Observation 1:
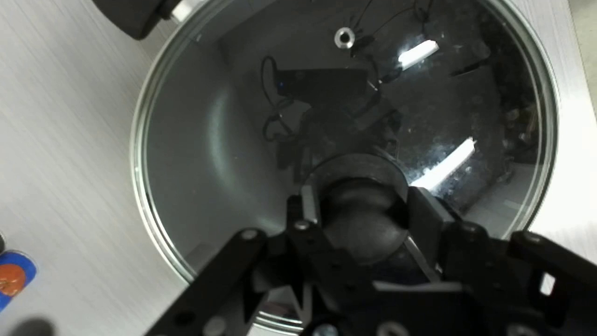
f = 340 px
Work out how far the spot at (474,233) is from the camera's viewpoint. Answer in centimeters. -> 12.3 cm.
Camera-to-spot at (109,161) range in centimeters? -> 32.7 cm.
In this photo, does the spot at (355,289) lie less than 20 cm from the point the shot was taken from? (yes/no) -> Yes.
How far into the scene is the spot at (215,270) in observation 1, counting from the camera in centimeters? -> 10.0 cm.
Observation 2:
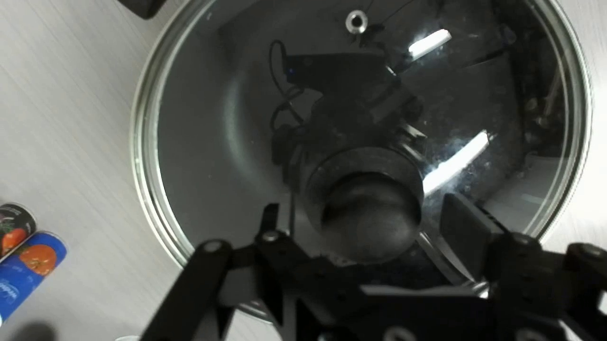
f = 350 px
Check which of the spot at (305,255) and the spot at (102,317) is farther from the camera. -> The spot at (102,317).
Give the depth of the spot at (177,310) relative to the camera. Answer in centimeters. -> 8.7 cm.
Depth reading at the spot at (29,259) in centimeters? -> 34.4 cm.
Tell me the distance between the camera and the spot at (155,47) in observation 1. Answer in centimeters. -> 29.1 cm.
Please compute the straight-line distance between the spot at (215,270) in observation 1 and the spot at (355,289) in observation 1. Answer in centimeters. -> 4.1 cm.
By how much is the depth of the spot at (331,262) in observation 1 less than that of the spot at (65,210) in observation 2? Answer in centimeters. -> 26.6 cm.
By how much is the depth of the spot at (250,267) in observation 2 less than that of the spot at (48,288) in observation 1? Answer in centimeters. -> 26.9 cm.
